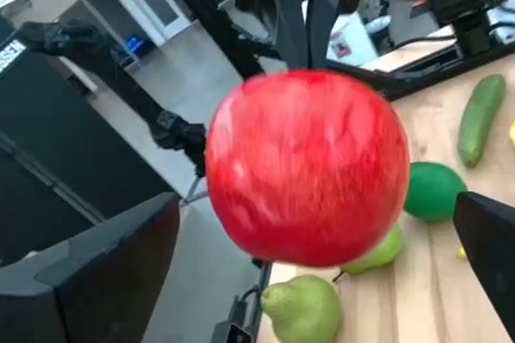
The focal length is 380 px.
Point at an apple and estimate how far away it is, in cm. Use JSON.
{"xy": [307, 167], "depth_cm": 11.5}
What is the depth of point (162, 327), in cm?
191.3
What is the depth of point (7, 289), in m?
0.055
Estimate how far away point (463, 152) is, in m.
0.473
